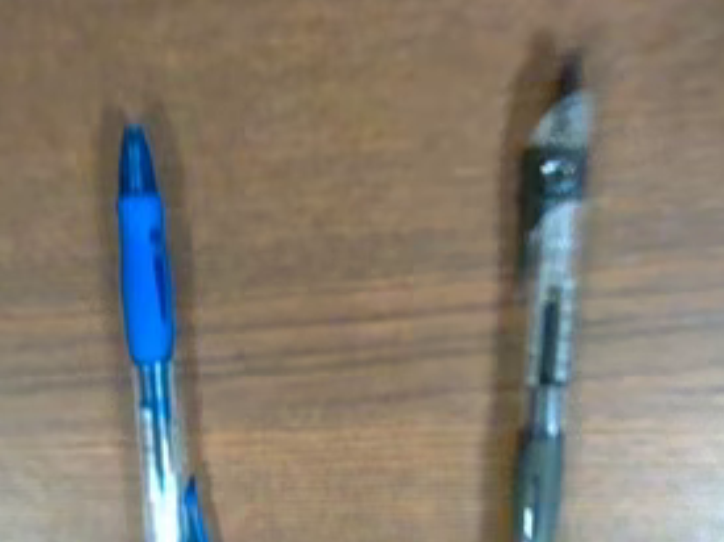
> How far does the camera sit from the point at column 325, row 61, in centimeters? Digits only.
20.6
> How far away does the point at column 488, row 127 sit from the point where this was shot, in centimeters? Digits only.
20.9
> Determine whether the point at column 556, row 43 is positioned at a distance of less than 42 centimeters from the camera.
Yes.
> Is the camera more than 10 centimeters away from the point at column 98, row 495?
Yes.
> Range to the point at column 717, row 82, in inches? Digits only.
8.3
